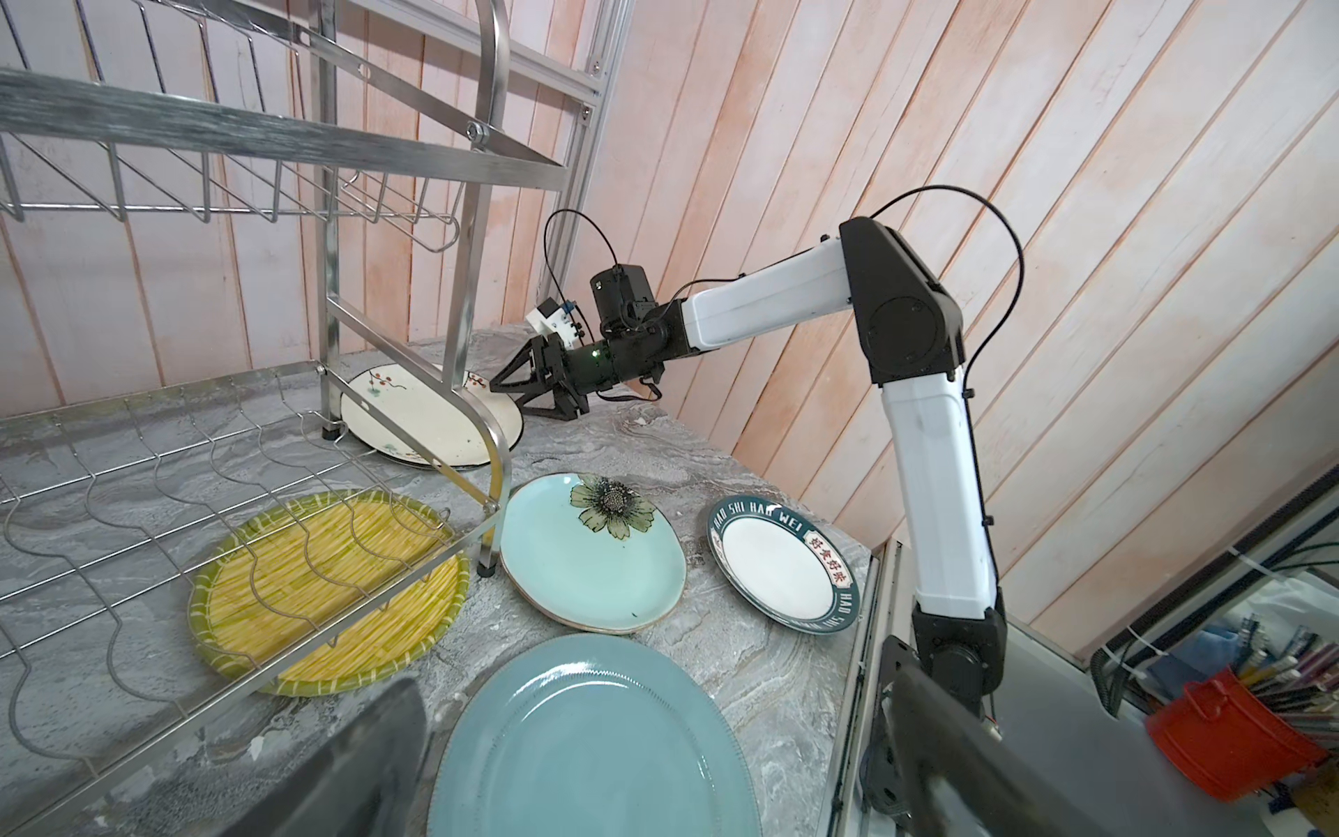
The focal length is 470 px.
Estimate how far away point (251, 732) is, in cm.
29.2
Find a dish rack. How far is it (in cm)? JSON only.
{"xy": [146, 472], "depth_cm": 39.8}
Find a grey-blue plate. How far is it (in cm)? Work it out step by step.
Pixel: (593, 745)
Edge pixels: (451, 735), (733, 735)
Apparent size = 733 − 451 = 282 px
Real size ≈ 21.0 cm
Distance = focal length × real size / apparent size = 470 × 21.0 / 282 = 35.0 cm
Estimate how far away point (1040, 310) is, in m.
0.589
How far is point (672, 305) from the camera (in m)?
0.518
